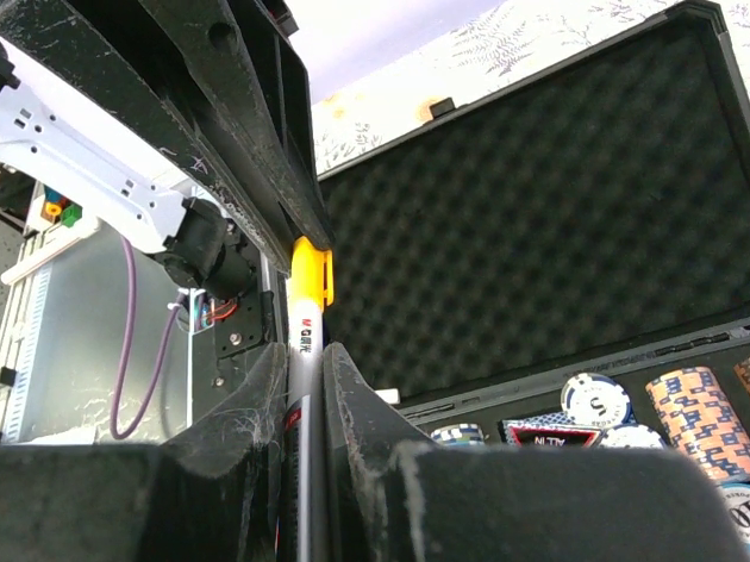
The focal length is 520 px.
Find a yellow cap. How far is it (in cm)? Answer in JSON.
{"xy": [312, 285], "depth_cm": 17.2}
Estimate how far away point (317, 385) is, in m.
0.130
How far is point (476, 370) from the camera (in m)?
0.416
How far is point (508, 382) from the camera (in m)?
0.395
